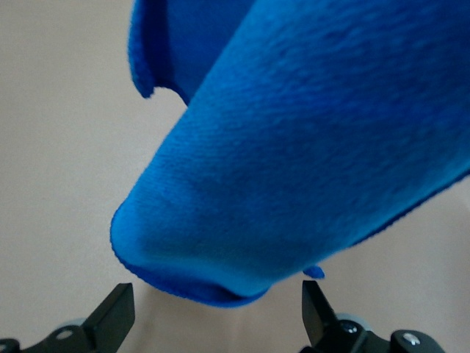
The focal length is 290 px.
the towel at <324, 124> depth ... 3.0 inches
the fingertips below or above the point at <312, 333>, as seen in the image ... Above
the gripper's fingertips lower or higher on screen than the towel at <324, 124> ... Lower
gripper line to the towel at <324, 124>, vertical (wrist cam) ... Up 3.3 inches
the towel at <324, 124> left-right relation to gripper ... Right
